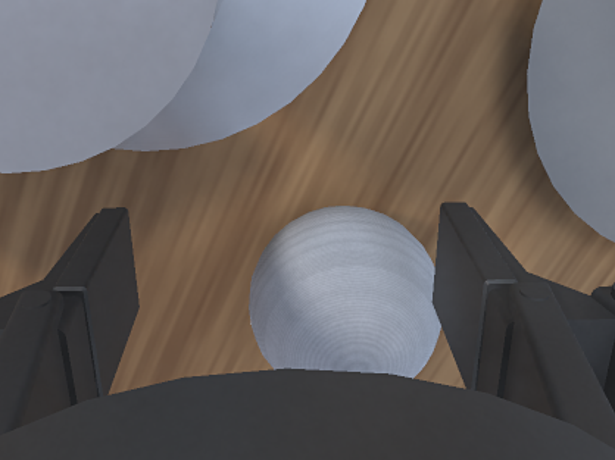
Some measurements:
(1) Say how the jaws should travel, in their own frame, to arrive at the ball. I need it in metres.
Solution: right 0.015, down 0.018, forward 0.011
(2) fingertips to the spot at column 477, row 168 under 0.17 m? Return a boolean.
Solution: true
